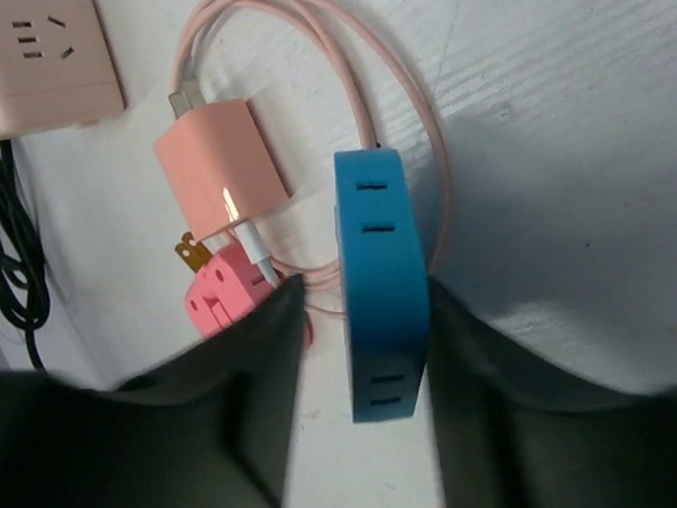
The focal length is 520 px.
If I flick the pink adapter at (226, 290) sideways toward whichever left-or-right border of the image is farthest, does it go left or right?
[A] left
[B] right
[B] right
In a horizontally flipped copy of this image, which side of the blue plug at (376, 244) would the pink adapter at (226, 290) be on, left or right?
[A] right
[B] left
[A] right
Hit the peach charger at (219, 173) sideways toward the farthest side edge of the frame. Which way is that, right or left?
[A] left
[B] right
[B] right
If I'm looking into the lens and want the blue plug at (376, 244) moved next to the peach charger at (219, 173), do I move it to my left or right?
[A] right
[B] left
[A] right
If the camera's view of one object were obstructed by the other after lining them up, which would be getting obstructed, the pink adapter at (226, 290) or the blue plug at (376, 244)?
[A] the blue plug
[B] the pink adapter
[B] the pink adapter
